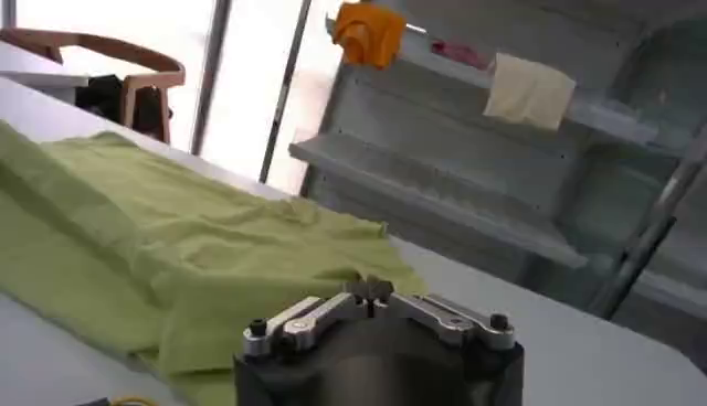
Could you tell me the width of the cloth @ (531, 87)?
=> About 19.0 cm.
So which is further, the green fabric or the cloth @ (531, 87)?
=> That would be the cloth.
Quick check: how far is the cloth @ (531, 87) from the green fabric @ (150, 257)?
=> Estimated: 93.8 cm.
